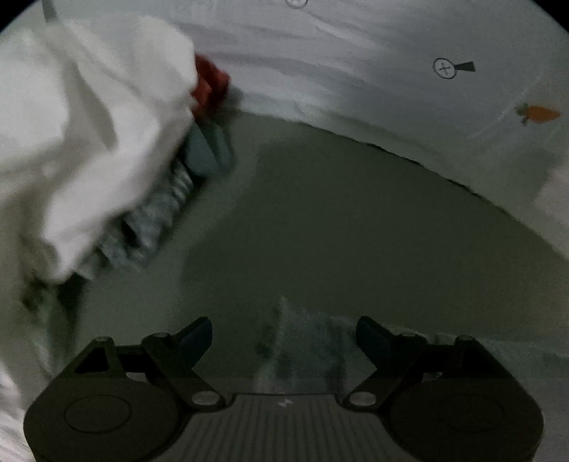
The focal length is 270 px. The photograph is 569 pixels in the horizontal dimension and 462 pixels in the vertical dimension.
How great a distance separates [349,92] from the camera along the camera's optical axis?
0.268 meters

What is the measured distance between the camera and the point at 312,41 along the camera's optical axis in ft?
0.740

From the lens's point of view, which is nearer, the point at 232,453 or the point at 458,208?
the point at 232,453

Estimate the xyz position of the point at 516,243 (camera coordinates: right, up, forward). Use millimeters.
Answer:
(265, 17, 223)

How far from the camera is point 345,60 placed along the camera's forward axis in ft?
0.768

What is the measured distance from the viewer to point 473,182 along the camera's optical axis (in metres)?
0.288

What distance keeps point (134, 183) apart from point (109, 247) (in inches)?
2.22

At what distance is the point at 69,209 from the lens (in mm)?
117

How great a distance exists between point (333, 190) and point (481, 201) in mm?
194

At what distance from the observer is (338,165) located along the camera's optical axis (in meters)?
0.266

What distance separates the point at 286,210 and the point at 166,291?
0.117m

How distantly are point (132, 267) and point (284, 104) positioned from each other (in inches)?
10.80

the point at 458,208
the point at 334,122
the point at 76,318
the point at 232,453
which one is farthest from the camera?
the point at 334,122

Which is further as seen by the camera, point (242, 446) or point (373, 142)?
point (373, 142)

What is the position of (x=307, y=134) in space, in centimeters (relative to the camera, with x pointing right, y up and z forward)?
(2.5, 15.3, 30.5)

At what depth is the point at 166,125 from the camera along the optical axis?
141 millimetres

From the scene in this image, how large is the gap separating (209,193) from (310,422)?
0.216 metres

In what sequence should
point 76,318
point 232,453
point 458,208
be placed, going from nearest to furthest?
point 232,453 → point 76,318 → point 458,208

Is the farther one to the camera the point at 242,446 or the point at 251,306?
the point at 251,306

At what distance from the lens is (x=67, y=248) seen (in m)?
0.131

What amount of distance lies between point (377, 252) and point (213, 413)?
17.3cm

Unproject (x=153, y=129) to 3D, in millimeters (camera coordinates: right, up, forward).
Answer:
(-83, 80, 136)

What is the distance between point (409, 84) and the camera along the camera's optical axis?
228 mm
